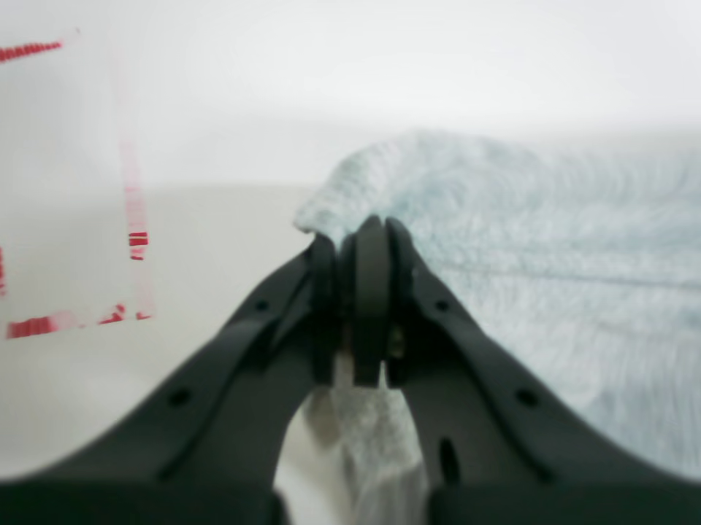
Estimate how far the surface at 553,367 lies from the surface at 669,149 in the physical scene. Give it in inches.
4.3in
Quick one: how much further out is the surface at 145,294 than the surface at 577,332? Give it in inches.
1.2in
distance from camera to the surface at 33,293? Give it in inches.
7.7in
